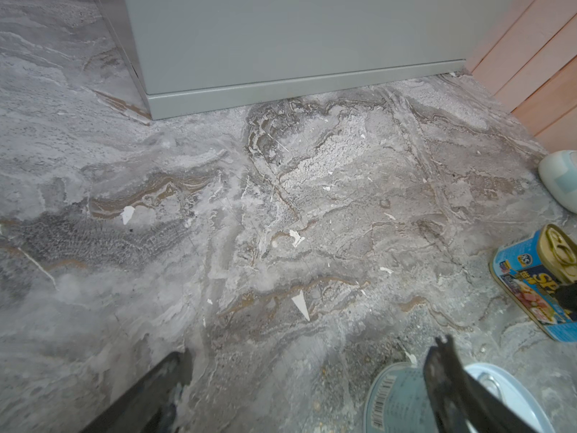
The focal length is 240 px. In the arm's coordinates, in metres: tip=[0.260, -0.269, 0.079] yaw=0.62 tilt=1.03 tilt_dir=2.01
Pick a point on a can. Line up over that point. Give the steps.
Can: pixel (542, 262)
Where the gripper would land: (268, 369)
Offset right in the image ≈ 0.228 m
Offset up in the image ≈ 0.075 m
Image right, in the arm's axes = (cos(yaw), sin(yaw)) = (cos(0.62), sin(0.62)) = (0.814, 0.581)
Image up, in the arm's axes = (-sin(yaw), cos(yaw)) = (-0.581, 0.814)
Move = offset right · image right + offset up · image up = 0.228 · (0.814, 0.581) + 0.075 · (-0.581, 0.814) = (0.142, 0.194) m
New position = tip + move = (0.260, -0.269) + (0.142, 0.194) = (0.402, -0.075) m
Distance to move = √(0.142² + 0.194²) = 0.240 m
Lined up to begin with (within 0.02 m)? 0.240 ≥ 0.02, so no
